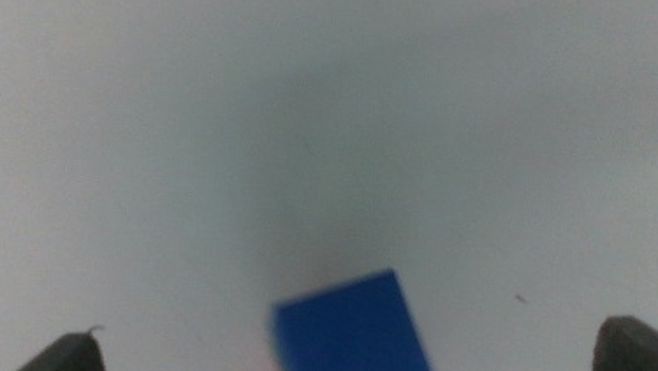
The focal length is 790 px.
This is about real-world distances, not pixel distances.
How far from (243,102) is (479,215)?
6.24 inches

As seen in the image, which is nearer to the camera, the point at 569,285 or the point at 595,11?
the point at 569,285

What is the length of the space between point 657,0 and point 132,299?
38.5 centimetres

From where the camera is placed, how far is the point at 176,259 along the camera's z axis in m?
0.454

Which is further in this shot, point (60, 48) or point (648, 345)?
point (60, 48)

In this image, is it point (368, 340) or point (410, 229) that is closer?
point (368, 340)

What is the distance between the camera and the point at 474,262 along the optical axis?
46.1 centimetres

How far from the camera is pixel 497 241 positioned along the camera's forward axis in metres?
0.466

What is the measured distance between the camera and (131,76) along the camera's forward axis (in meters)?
0.492

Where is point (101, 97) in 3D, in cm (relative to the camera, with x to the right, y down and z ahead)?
(-13.9, -5.4, 48.6)

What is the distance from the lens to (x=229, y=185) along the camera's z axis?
0.471 meters

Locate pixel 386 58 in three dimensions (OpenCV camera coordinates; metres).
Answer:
(0.036, -0.080, 0.504)

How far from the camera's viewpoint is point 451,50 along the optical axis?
1.665ft

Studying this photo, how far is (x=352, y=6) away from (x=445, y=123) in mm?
100

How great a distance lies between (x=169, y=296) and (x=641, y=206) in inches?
11.13

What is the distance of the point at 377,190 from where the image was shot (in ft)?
1.554

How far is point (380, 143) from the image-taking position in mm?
484

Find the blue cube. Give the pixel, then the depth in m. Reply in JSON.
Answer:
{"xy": [356, 356], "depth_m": 0.297}
